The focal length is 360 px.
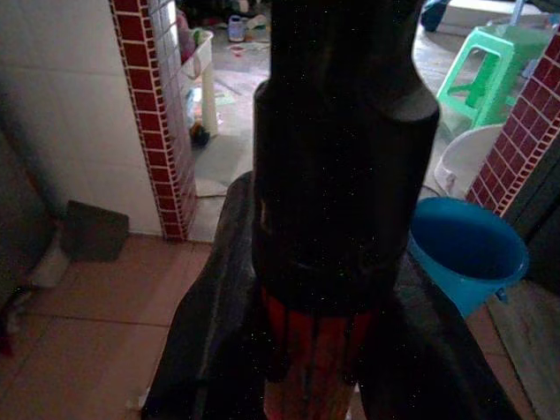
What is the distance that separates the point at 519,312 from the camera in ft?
3.15

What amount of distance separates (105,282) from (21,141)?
41.3cm

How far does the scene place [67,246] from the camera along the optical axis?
0.99 m

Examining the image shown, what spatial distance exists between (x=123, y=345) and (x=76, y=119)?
54.3cm

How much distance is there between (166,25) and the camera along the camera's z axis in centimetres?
77.2

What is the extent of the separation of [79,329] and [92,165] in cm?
41.0

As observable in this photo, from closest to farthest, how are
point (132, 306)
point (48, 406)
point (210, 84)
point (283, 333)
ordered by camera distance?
point (283, 333), point (48, 406), point (132, 306), point (210, 84)

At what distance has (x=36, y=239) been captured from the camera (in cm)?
90.2

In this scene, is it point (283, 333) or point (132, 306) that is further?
point (132, 306)

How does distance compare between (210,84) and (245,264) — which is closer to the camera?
(245,264)

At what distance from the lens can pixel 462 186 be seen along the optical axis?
49.45 inches

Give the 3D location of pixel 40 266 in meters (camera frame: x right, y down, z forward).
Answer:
(-0.606, 0.144, 0.918)

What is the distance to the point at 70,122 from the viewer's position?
864 mm

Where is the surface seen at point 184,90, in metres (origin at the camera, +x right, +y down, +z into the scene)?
(-0.253, -0.316, 0.952)

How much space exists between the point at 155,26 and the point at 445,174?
1.05 m

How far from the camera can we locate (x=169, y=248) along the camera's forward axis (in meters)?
1.06

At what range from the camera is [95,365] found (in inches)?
32.00

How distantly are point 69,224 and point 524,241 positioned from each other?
50.27 inches

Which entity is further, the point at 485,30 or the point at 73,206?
the point at 485,30

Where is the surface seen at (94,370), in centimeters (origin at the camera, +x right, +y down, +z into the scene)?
(-41.2, 35.6, 80.5)

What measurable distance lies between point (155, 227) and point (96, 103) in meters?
0.39

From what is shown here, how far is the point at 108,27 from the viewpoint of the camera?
70.9 cm

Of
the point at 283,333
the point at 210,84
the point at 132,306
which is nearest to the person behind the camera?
the point at 283,333
